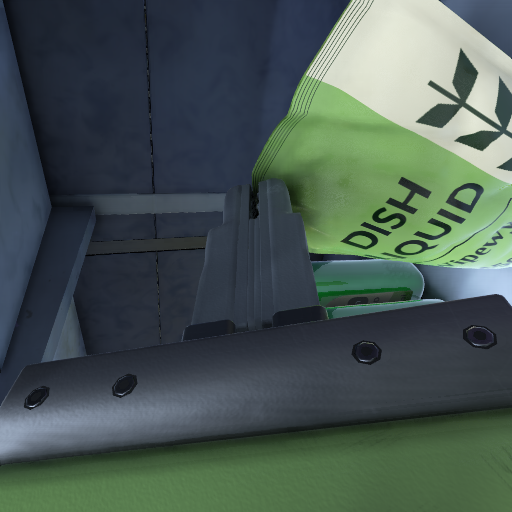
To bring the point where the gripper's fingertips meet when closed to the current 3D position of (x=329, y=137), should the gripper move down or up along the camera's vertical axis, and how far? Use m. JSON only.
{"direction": "up", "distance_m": 0.025}

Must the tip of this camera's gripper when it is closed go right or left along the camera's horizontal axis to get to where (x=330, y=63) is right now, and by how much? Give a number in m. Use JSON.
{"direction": "right", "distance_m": 0.021}

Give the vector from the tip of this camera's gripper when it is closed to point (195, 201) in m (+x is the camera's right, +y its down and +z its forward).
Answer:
(-0.071, -0.044, 0.261)

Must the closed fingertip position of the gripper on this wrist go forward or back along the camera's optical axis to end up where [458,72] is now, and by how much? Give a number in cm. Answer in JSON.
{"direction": "back", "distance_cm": 3.5}

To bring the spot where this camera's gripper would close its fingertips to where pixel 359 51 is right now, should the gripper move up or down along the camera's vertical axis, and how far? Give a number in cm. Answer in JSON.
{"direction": "up", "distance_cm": 4.5}

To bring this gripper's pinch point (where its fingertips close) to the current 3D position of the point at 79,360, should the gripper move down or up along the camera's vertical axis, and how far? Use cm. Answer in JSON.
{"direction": "down", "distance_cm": 4.0}

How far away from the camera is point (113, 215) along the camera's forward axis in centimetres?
39.8

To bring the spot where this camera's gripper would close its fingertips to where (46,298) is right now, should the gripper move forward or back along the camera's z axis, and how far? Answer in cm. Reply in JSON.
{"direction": "forward", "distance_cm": 12.0}

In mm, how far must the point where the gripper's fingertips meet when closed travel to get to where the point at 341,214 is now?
36

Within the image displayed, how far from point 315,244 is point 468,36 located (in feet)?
0.34

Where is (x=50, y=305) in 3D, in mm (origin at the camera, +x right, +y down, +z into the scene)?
(-152, 37, 267)

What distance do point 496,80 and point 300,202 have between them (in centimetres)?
8.0

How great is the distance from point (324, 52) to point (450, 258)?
0.434 feet

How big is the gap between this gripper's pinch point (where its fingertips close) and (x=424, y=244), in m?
0.08

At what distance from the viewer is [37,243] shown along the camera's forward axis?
31.4 cm

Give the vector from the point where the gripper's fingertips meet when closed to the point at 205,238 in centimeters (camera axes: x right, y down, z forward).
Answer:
(-6.5, -0.3, 29.9)

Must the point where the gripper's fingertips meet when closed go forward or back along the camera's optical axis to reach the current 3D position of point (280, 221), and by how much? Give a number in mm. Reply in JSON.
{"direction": "back", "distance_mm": 37}

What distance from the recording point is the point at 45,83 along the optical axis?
12.14 inches

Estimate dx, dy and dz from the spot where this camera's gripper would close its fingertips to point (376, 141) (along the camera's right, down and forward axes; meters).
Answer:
(0.043, -0.024, -0.018)

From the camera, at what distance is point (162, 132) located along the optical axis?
0.36 meters
